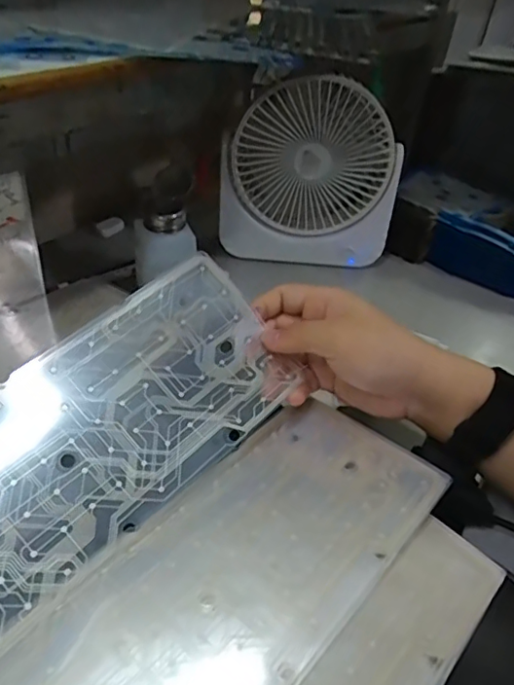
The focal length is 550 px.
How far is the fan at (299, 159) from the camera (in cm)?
59.2
